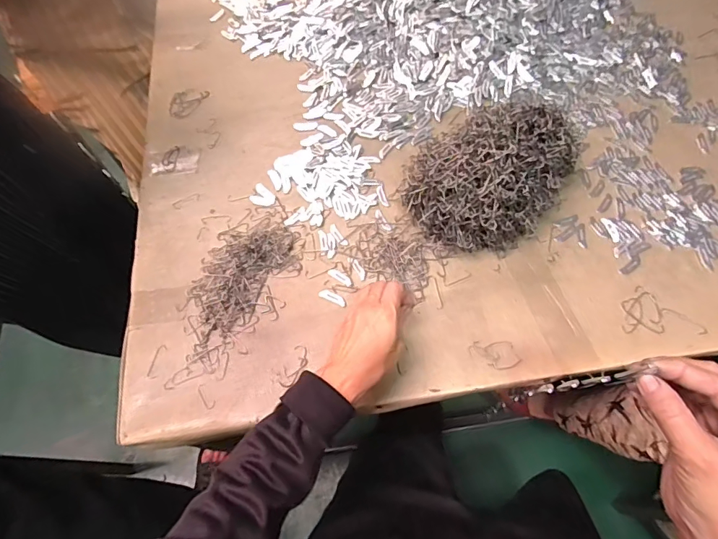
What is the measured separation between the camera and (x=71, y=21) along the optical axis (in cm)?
86.7

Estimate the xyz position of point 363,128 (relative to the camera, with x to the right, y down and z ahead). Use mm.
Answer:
(7, -214, 663)

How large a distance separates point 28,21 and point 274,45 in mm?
503

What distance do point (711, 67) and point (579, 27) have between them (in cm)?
21.0

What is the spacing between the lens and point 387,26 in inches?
28.93

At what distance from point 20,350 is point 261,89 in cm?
119.3

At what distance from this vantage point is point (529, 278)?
1.789 feet

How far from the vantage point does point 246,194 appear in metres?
0.624

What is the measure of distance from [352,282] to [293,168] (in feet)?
0.658

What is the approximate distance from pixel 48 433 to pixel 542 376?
1.478 metres

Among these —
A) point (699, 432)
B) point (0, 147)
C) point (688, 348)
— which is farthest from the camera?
point (0, 147)

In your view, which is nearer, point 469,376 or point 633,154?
point 469,376

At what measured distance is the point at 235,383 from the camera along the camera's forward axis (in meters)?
0.508

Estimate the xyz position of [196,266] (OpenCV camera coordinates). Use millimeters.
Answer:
(-215, -3, 576)

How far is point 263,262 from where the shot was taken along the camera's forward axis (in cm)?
56.7

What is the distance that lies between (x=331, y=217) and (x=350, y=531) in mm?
385

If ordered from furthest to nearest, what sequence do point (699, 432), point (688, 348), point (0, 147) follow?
point (0, 147), point (688, 348), point (699, 432)

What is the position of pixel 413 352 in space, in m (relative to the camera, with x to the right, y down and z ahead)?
(0.064, 0.097, 0.512)

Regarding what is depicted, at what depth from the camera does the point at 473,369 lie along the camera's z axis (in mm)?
499

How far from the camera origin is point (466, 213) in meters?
0.502

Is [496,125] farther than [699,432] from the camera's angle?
Yes

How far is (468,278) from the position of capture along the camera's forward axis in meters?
0.549

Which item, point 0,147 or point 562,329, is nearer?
point 562,329
